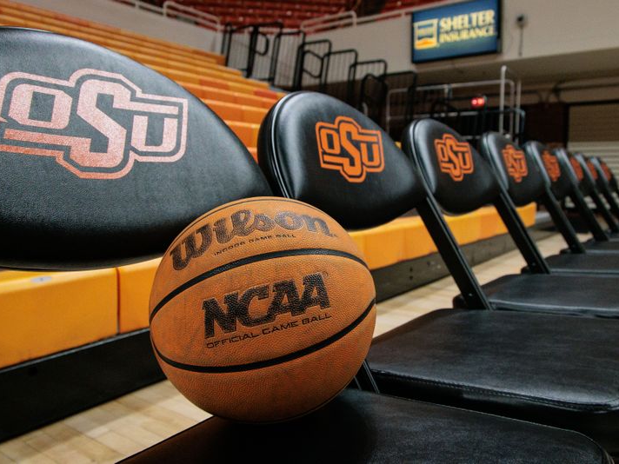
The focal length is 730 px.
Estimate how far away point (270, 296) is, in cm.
75.7
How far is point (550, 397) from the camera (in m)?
0.889
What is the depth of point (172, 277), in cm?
79.8
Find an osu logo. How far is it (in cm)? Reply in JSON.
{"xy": [88, 122], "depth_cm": 90.1}
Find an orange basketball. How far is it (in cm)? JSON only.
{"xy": [262, 310], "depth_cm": 75.2}
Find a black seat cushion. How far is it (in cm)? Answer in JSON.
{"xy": [525, 369], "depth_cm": 97.3}
